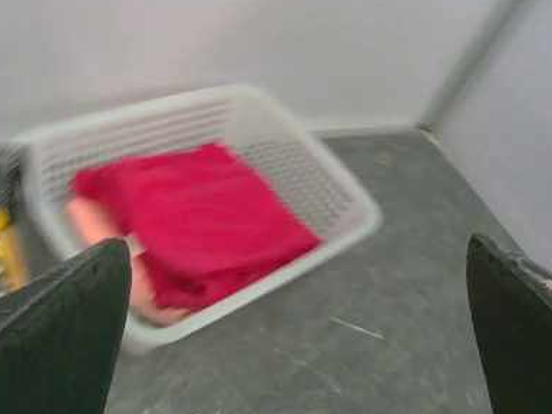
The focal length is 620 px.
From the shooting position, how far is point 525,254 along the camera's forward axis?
982 millimetres

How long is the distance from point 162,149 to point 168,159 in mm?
19

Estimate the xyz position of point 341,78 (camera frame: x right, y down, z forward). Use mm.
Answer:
(100, -195, 923)

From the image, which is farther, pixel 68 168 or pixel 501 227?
pixel 501 227

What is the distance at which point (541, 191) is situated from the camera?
96.0 cm

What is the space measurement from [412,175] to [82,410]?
920 mm

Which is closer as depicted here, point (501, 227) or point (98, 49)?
point (98, 49)

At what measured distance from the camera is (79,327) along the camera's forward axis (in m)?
0.116

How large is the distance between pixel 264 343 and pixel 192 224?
151mm

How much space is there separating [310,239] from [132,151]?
0.769ft

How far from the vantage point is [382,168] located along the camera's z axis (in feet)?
3.219

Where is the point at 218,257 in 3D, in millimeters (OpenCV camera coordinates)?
(-59, 52, 659)

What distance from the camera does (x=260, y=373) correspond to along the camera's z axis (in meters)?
0.659

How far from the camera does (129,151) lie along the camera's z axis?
0.726m

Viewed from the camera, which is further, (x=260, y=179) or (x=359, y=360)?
(x=260, y=179)

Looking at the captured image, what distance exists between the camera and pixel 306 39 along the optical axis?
829 mm

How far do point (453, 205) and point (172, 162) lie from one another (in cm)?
47.2

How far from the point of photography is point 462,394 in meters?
0.735

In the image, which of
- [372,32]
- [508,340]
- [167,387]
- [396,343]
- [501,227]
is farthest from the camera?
[501,227]

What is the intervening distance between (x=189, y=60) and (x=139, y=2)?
4.45 inches

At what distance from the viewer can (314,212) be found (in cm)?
77.9

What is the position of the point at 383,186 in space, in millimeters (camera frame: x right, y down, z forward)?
(166, -32, 950)

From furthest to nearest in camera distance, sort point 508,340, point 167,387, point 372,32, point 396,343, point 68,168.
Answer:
1. point 372,32
2. point 396,343
3. point 68,168
4. point 167,387
5. point 508,340
